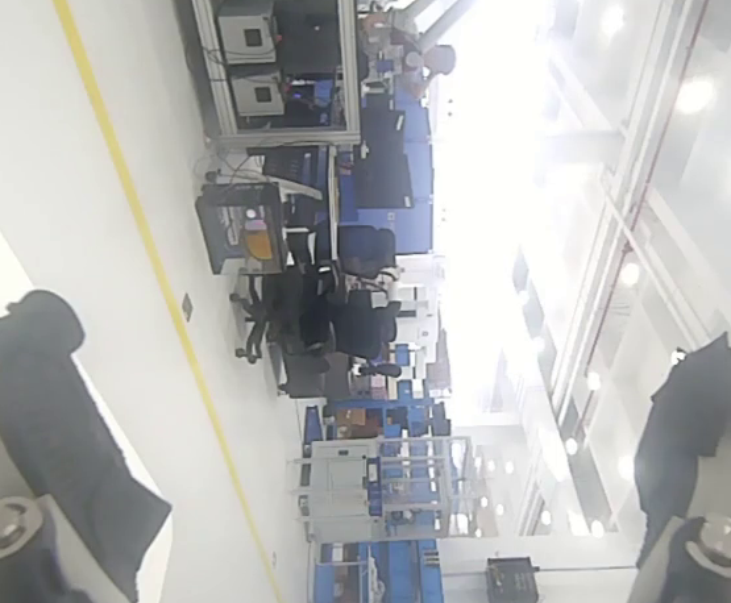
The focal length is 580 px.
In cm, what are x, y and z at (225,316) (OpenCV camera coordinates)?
(-85.5, 11.1, 366.7)

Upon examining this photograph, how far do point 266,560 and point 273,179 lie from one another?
110.05 inches

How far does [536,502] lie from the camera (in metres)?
7.684

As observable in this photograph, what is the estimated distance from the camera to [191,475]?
9.686 feet

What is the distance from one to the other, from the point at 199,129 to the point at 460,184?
4891 millimetres

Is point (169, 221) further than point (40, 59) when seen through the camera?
Yes

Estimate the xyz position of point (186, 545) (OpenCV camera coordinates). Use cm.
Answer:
(-86.8, 120.6, 283.1)

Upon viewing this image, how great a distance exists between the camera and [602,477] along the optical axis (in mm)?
7832

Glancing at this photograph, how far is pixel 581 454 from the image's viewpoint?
810.6 centimetres

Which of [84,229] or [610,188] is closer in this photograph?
[84,229]

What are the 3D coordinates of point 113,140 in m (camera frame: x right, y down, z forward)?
(-0.975, -0.617, 2.379)

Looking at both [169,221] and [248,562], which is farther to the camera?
[248,562]

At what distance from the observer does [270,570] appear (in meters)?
4.455

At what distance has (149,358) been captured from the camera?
2568 millimetres

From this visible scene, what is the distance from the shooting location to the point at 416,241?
204.13 inches

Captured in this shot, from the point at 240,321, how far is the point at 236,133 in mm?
1229

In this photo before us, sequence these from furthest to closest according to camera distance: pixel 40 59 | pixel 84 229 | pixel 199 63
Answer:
pixel 199 63, pixel 84 229, pixel 40 59

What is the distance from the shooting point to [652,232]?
7.279 meters

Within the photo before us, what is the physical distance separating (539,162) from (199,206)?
5.653m

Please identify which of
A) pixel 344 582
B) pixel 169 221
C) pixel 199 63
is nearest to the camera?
pixel 169 221

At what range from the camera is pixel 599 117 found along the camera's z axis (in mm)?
7713

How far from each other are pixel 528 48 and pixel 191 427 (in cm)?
688.7

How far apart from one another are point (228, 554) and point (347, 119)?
103.29 inches
